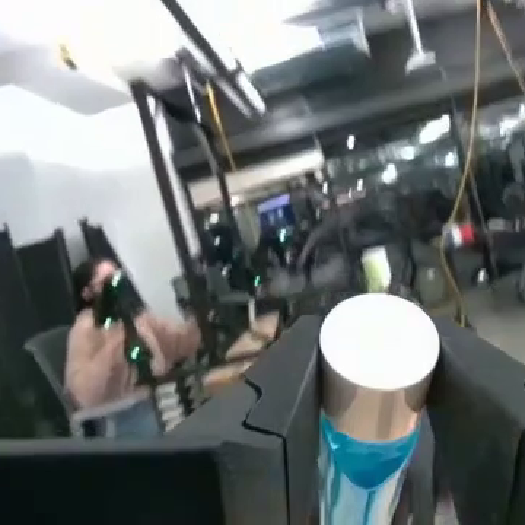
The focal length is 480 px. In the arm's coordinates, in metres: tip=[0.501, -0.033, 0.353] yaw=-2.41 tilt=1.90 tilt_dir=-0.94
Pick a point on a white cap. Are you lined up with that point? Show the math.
White cap: pixel (378, 347)
Where the gripper would land if it went straight down: (379, 337)
Offset right in the picture ≈ -0.002 m
Offset up in the picture ≈ -0.010 m
Picture right, in the arm's axes = (cos(yaw), sin(yaw)) = (cos(-2.41), sin(-2.41)) = (-0.744, -0.668)
Picture up, in the arm's axes = (-sin(yaw), cos(yaw)) = (0.668, -0.744)
Move = offset right * picture right + offset up * picture up = -0.002 * (-0.744, -0.668) + (-0.010) * (0.668, -0.744) = (-0.005, 0.009) m
Goal = tip + move = (0.501, -0.033) + (-0.005, 0.009) = (0.496, -0.024) m
Length of the move = sqrt((-0.005)^2 + 0.009^2) = 0.010 m
Lined up (within 0.02 m)? 0.010 < 0.02, so yes
